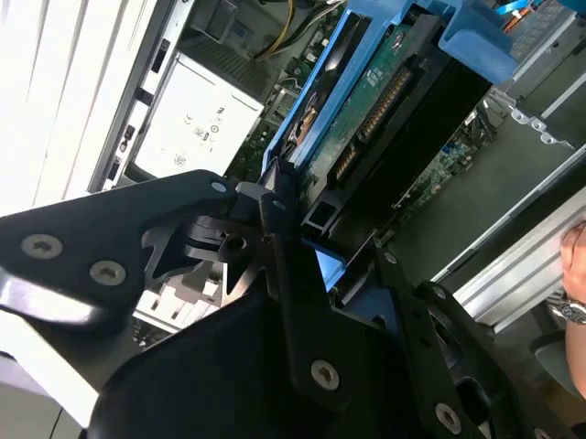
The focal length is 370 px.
Which is closest to the camera between the surface at (145, 144) and the surface at (211, 412)?
Of the surface at (211, 412) and the surface at (145, 144), the one nearer the lens is the surface at (211, 412).
Quick one: depth of the surface at (46, 315)?
The distance between the lens and the surface at (46, 315) is 6.3 cm.
how far away is the surface at (155, 43) from the camera in this shot
The distance between the lens and the surface at (155, 43) is 26.8 cm.
Find the distance between the surface at (551, 358) and the surface at (145, 144).
Measured point to point, the surface at (551, 358) and the surface at (145, 144) are 82.6 cm apart.
quick check: the surface at (558, 85) or the surface at (413, 423) closer to cam?
Looking at the surface at (558, 85) and the surface at (413, 423), what sits nearer the lens is the surface at (413, 423).
Quick one: depth of the surface at (551, 358)?
The distance from the camera to the surface at (551, 358) is 70.9 cm.
